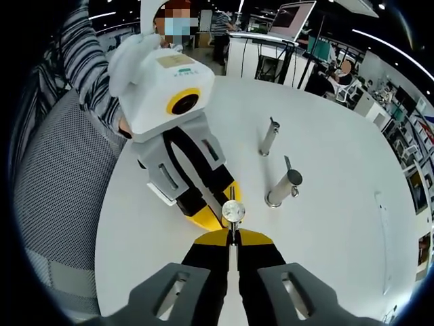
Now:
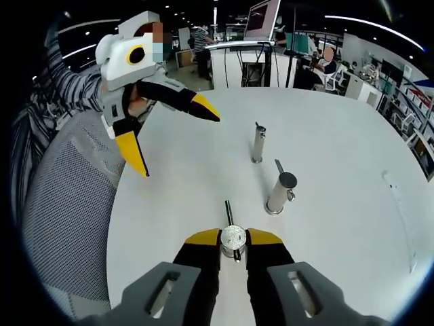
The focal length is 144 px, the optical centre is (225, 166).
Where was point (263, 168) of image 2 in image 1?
[268, 161]
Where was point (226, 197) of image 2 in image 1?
hidden
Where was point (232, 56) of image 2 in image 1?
[252, 47]
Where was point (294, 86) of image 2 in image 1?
[306, 89]
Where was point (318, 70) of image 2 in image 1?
[332, 79]
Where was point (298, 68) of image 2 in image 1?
[313, 73]
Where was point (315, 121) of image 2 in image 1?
[323, 128]
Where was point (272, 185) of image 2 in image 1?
[277, 180]
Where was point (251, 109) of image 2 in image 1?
[264, 103]
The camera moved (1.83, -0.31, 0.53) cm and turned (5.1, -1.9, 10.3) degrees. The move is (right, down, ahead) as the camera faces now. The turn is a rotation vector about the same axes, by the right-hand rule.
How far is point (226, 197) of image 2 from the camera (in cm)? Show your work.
In image 1: hidden, so can't triangulate
Depth by eye ≈ 19.2 cm
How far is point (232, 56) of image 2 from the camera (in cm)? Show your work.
In image 1: (252, 47)
Lens distortion: too large to triangulate
Depth by eye ≈ 148.4 cm
